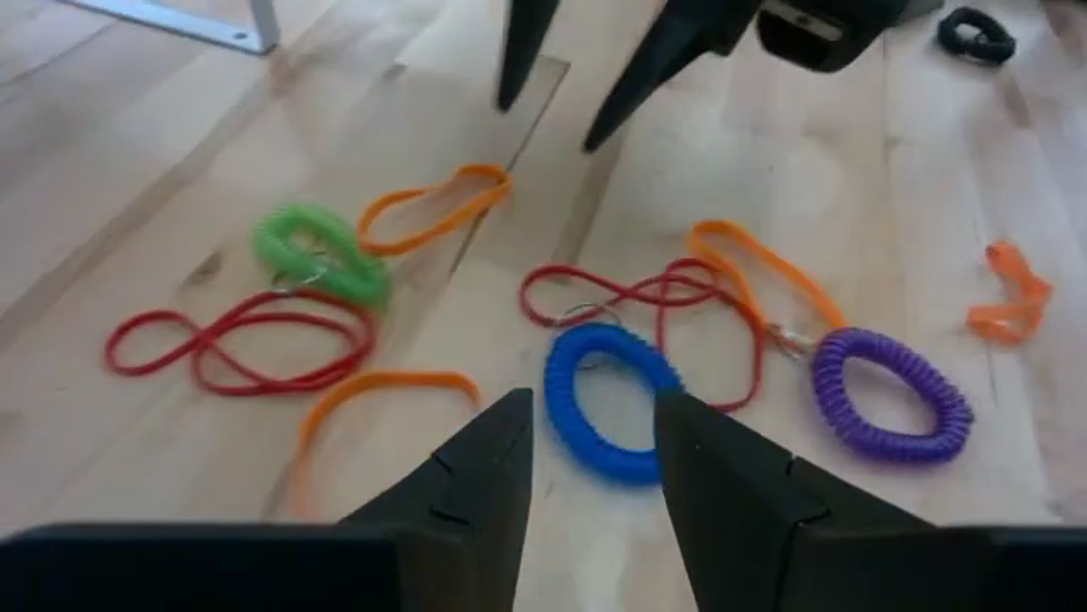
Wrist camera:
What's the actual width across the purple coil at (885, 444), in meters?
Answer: 0.055 m
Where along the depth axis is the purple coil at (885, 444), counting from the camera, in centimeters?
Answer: 17.9 cm
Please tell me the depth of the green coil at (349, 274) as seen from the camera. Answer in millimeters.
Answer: 203 mm
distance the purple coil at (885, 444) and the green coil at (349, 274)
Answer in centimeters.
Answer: 19.4 cm
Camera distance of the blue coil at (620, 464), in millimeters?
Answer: 167 mm
